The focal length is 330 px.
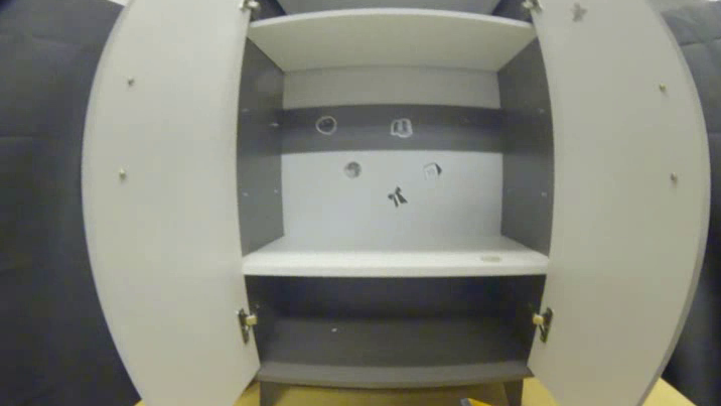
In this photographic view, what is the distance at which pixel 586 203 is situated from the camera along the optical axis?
0.350 metres

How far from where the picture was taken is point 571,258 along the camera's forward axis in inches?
14.99

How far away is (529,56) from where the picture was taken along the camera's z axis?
488mm

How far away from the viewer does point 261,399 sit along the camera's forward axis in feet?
1.653

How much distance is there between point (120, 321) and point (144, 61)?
0.283m

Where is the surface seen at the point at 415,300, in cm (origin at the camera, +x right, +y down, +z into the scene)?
(12.8, 25.5, 70.5)

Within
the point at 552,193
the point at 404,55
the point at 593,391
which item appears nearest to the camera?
the point at 593,391

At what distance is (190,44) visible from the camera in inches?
12.44

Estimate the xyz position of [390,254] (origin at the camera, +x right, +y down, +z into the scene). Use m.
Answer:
(0.051, 0.098, 0.537)

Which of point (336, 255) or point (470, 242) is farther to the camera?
point (470, 242)

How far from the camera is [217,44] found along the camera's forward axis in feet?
1.242

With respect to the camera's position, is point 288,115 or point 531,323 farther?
point 288,115

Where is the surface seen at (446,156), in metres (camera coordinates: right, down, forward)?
(0.198, -0.127, 0.727)

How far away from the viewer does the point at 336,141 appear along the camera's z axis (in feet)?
2.361

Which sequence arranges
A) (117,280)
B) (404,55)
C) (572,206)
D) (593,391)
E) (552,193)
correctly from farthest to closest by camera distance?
(404,55)
(552,193)
(572,206)
(593,391)
(117,280)

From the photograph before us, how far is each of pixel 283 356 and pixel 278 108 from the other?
0.580 metres

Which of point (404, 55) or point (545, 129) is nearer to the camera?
point (545, 129)

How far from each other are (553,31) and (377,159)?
1.585ft

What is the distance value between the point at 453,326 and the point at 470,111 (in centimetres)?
56.5

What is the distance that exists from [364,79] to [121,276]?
669 mm

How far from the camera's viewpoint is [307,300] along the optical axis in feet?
2.297

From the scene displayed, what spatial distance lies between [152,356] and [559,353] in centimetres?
52.9

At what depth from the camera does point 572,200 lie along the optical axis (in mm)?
389
